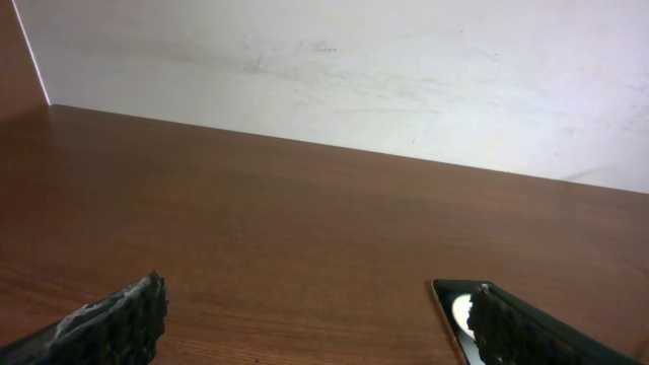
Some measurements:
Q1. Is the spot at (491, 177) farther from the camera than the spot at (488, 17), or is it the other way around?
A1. the spot at (491, 177)

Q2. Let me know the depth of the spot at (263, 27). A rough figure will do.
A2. around 21 in

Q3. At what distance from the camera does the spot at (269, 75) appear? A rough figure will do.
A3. around 23 in

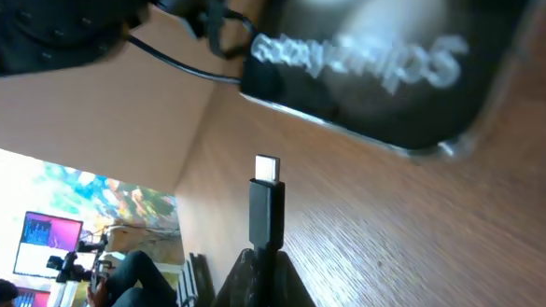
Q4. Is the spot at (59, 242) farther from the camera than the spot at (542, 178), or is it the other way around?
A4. the spot at (59, 242)

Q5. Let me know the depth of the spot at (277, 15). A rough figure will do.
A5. around 3 in

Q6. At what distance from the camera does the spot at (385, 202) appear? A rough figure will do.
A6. around 8 in

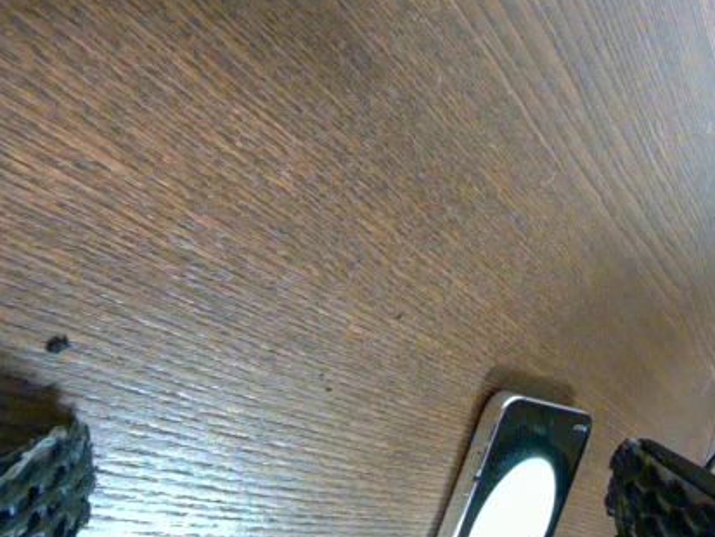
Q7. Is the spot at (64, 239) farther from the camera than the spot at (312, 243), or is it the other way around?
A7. the spot at (312, 243)

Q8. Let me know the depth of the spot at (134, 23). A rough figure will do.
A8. around 4 in

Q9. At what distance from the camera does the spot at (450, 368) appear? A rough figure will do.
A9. around 7 in

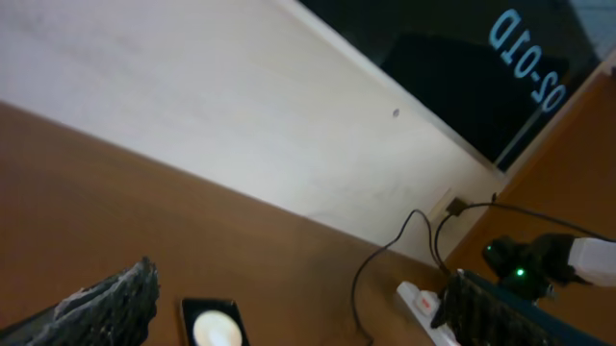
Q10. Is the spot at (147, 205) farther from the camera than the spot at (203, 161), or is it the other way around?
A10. the spot at (203, 161)

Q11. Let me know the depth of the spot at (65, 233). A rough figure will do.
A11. around 13 in

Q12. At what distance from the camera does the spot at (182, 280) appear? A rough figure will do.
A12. around 15 in

